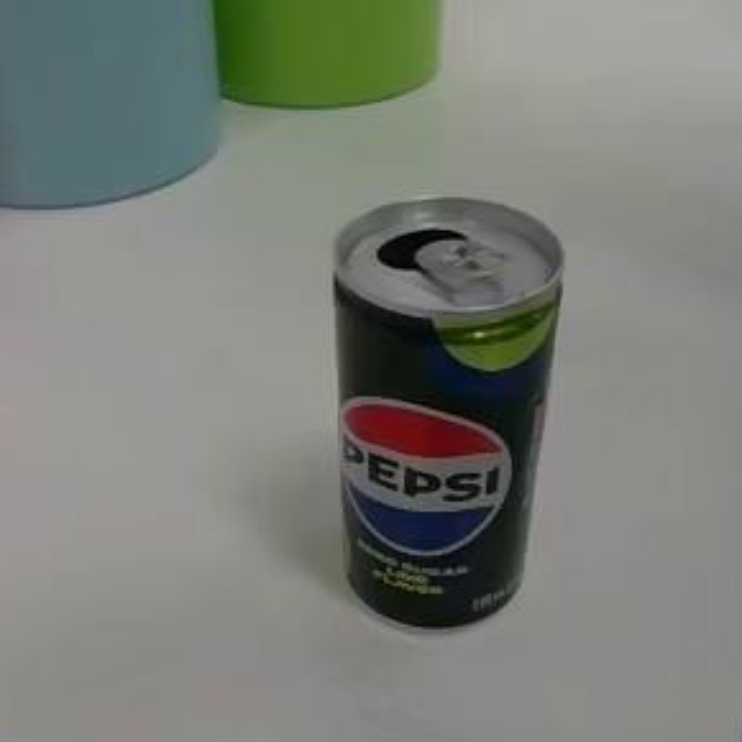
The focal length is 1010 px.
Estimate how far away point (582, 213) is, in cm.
46.3
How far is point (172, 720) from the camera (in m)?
0.254
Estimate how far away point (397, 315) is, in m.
0.214
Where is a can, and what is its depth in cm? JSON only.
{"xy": [446, 413], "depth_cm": 22.6}
